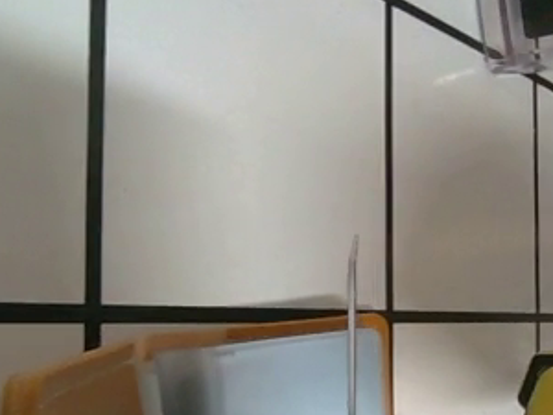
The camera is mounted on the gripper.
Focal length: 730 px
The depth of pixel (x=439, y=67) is 9.9in.
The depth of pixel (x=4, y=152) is 5.7in.
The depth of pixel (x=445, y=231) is 9.7in.
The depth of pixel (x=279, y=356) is 6.7in.
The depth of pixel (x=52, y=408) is 5.6in.
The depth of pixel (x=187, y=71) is 6.9in.
